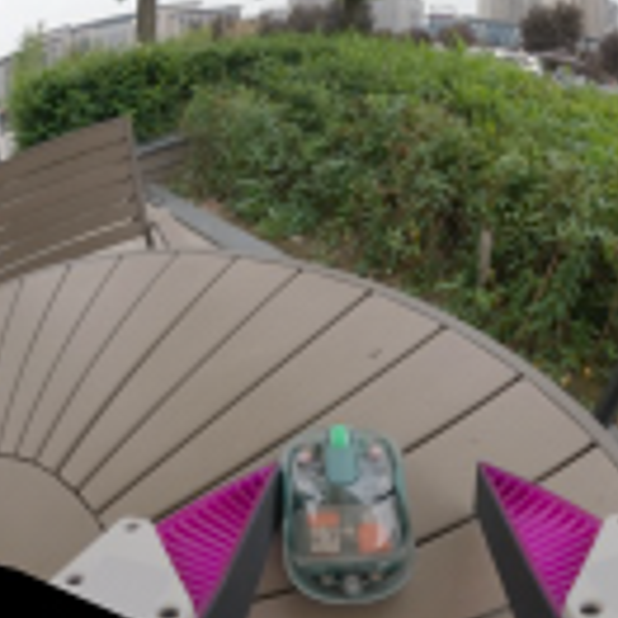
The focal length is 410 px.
What's the camera's distance to the spot at pixel (129, 87)? Answer in a sentence. -> The scene depth at the spot at pixel (129, 87) is 106.8 inches.
Can you tell if the spot at pixel (101, 398) is closer to the camera than the spot at pixel (30, 309)? Reply YES or NO. -> YES
What's the camera depth reading for the spot at pixel (143, 271)? Answer in a sentence. -> The camera sees the spot at pixel (143, 271) at a depth of 15.7 inches.
From where this photo was taken, how far away is the spot at pixel (228, 205)? Answer in a sentence. -> The spot at pixel (228, 205) is at a depth of 94.7 inches.
From where this photo was taken, how far away is the spot at pixel (544, 294)? Answer in a sentence. -> The z-distance from the camera to the spot at pixel (544, 294) is 46.9 inches.
Guess how far the spot at pixel (285, 209) is from the lens. Answer in a sentence. -> In this image, the depth of the spot at pixel (285, 209) is roughly 83.3 inches.
